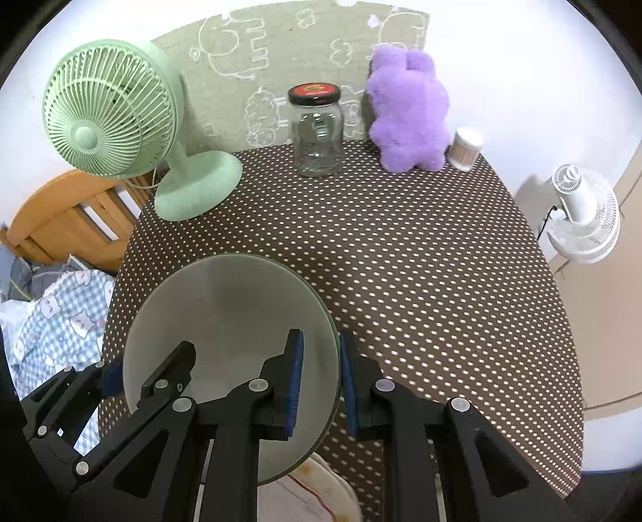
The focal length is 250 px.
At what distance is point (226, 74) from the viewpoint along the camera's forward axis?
282 mm

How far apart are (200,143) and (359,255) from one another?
37.1 cm

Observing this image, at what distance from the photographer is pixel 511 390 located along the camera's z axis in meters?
0.197

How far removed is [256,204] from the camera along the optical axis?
1.110 ft

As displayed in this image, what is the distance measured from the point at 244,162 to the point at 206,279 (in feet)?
1.100

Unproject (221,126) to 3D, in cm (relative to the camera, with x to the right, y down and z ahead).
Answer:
(-17.8, -26.9, 36.9)

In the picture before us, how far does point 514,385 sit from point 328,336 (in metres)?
0.261

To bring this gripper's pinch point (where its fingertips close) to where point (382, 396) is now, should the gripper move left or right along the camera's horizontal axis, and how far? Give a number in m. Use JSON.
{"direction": "right", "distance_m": 0.019}

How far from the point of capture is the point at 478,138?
1.050 ft

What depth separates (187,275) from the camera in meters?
0.135

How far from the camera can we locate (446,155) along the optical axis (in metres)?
0.391

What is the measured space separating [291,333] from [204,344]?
77 millimetres

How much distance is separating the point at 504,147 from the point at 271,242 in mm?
580

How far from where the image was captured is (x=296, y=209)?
33.1 centimetres

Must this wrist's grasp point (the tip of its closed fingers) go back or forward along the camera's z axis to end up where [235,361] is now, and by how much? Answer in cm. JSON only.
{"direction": "forward", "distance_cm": 2.6}

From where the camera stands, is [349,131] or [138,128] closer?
[138,128]

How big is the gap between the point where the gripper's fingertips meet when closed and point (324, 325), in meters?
0.021

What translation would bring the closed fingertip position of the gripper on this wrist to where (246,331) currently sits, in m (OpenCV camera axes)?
(-0.048, 0.001, 0.025)

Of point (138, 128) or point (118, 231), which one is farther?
point (118, 231)

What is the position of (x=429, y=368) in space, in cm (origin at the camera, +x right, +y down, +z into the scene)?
(11.4, 9.6, 22.3)

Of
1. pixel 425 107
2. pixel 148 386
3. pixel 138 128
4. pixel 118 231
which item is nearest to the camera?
pixel 148 386

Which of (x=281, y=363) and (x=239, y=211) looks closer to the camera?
(x=281, y=363)

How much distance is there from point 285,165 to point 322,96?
0.155 m

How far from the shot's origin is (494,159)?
1.472 feet

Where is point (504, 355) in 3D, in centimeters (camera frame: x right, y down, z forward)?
(21.7, 9.5, 21.9)

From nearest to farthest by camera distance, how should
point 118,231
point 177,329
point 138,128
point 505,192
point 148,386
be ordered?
point 148,386 → point 177,329 → point 138,128 → point 505,192 → point 118,231

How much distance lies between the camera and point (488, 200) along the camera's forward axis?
1.101 feet
